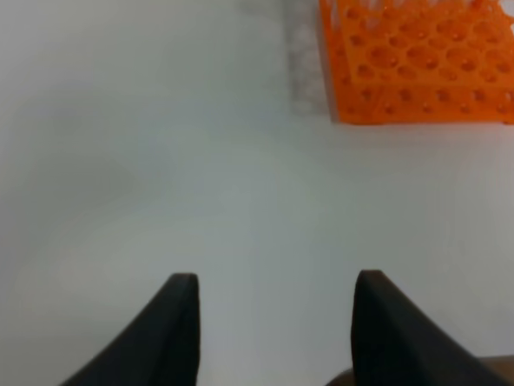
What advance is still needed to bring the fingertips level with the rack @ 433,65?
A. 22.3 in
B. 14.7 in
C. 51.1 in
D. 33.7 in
B.
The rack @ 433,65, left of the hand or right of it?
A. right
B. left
A.
